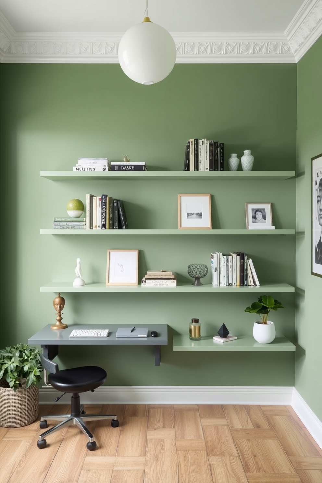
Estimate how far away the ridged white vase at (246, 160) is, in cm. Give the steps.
Opposite edges: (247, 150), (247, 171)
Actual size: about 16.1 cm
Apparent size = 171 - 150 = 21 px
Focal length: about 380 px
Distance from the camera = focal length * actual size / apparent size = 380 * 16.1 / 21 = 291.3 cm
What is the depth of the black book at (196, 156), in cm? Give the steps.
Opposite edges: (196, 138), (196, 171)
Actual size: about 24.2 cm
Apparent size = 171 - 138 = 33 px
Distance from the camera = focal length * actual size / apparent size = 380 * 24.2 / 33 = 278.7 cm
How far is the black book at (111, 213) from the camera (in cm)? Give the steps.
Opposite edges: (110, 197), (110, 229)
Actual size: about 24.3 cm
Apparent size = 229 - 197 = 32 px
Distance from the camera = focal length * actual size / apparent size = 380 * 24.3 / 32 = 288.6 cm
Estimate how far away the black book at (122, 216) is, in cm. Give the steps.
Opposite edges: (118, 199), (125, 229)
Actual size: about 23.0 cm
Apparent size = sqrt((125 - 118)^2 + (229 - 199)^2) = 31 px
Distance from the camera = focal length * actual size / apparent size = 380 * 23.0 / 31 = 281.9 cm
